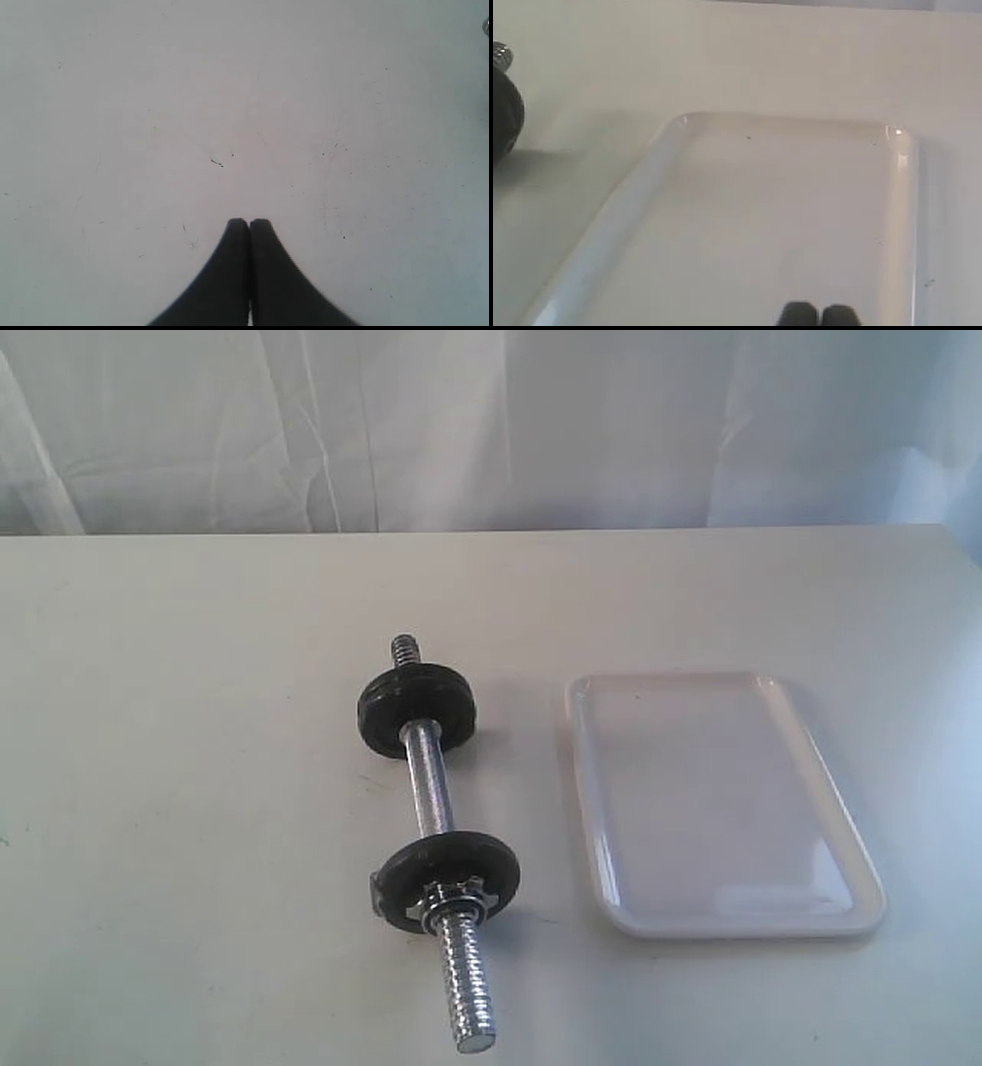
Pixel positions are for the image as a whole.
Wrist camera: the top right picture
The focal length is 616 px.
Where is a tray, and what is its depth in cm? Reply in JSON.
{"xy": [905, 243], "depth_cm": 38.1}
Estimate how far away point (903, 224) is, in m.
0.40
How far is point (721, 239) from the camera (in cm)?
38.9
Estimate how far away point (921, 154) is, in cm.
46.4
